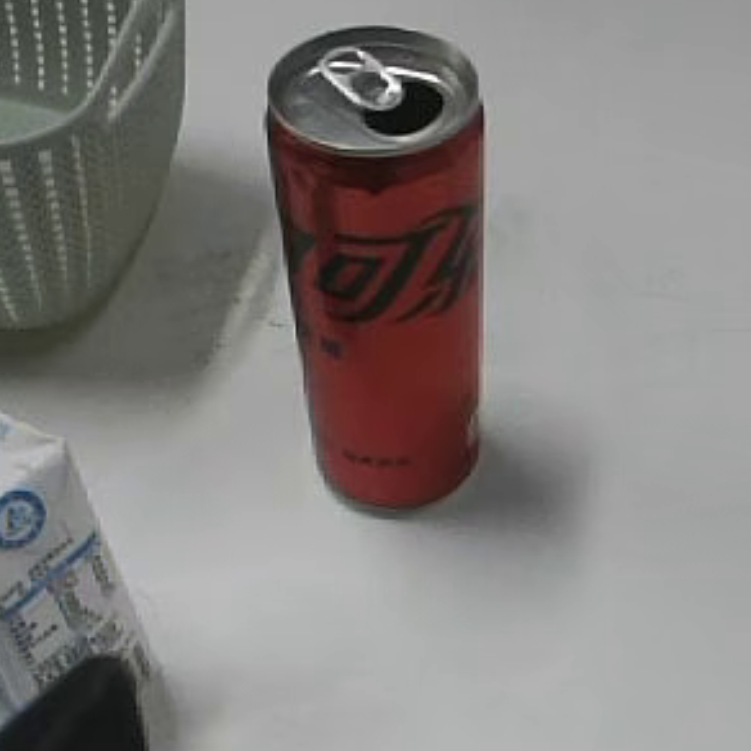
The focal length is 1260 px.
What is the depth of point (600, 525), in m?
0.40
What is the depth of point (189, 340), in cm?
45.3
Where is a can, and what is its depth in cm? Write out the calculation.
Position in the image: (384, 268)
Opposite edges: (286, 270), (482, 270)
Size in the image = 482 − 286 = 196 px
Real size ≈ 5.2 cm
Distance from the camera = focal length × real size / size in the image = 1260 × 5.2 / 196 = 33.4 cm
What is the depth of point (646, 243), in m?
0.49
